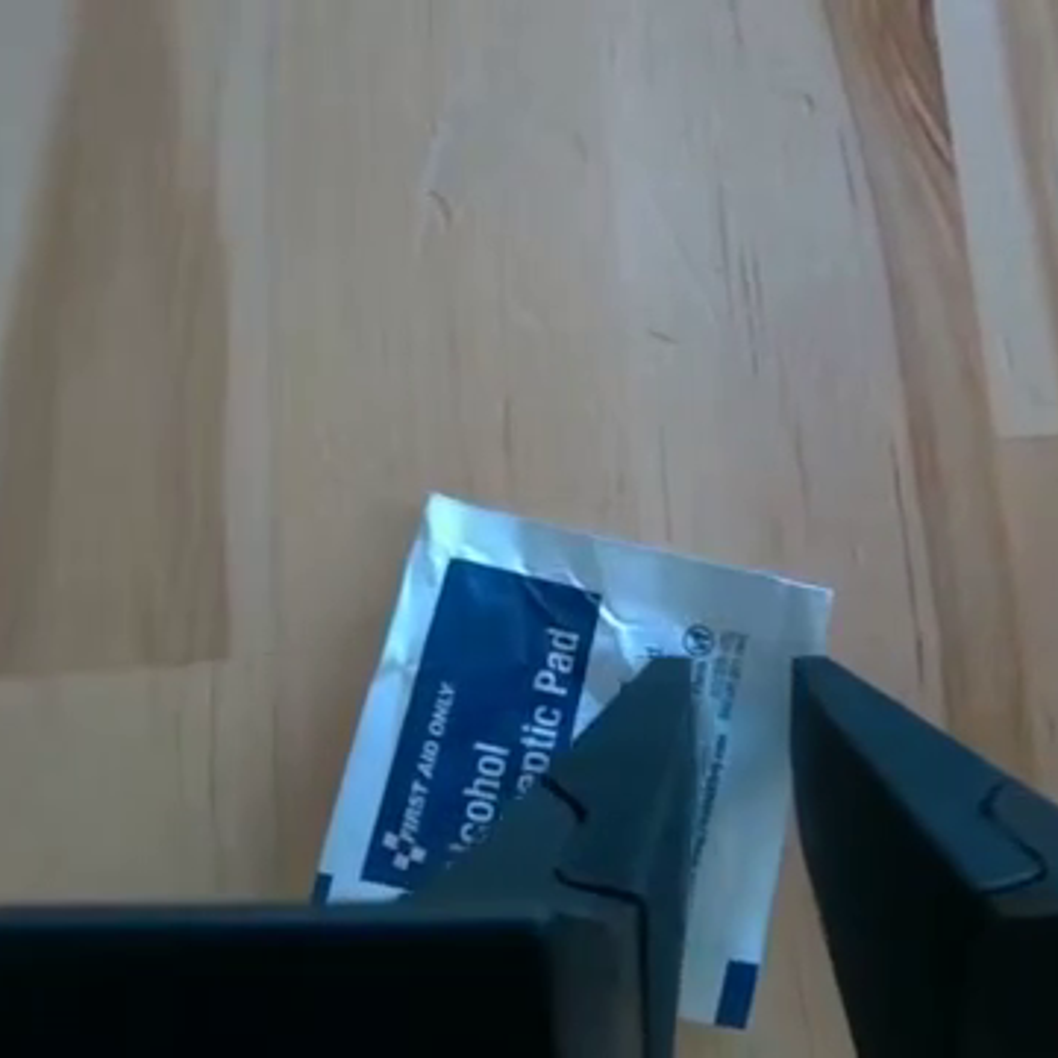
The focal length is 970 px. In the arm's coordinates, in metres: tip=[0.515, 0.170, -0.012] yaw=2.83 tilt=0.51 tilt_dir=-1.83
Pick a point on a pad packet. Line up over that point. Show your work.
Pad packet: at (489, 686)
Where the gripper would land: (744, 695)
Error right in the picture ≈ -0.027 m
Error up in the picture ≈ 0.001 m
Picture right, in the arm's axes = (cos(yaw), sin(yaw)) = (cos(2.83), sin(2.83)) = (-0.952, 0.307)
Picture up, in the arm's axes = (-sin(yaw), cos(yaw)) = (-0.307, -0.952)
Move = error right × picture right + error up × picture up = -0.027 × (-0.952, 0.307) + 0.001 × (-0.307, -0.952) = (0.025, -0.009) m
Target = tip + move = (0.515, 0.170) + (0.025, -0.009) = (0.540, 0.161) m
Distance to move = √(0.025² + (-0.009)²) = 0.027 m
Lined up to begin with (within 0.02 m)? 0.027 ≥ 0.02, so no
